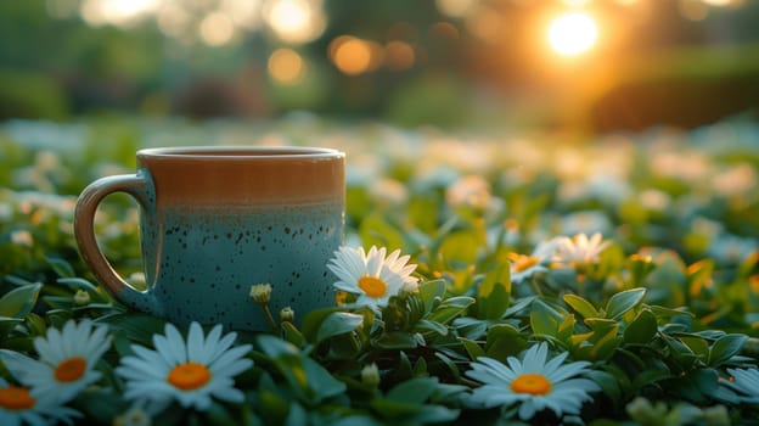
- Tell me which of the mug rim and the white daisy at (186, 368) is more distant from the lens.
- the mug rim
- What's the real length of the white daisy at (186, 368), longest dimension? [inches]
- about 2.0 inches
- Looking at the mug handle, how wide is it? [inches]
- about 1.4 inches
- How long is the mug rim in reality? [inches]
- about 3.8 inches
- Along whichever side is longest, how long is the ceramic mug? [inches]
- about 4.3 inches
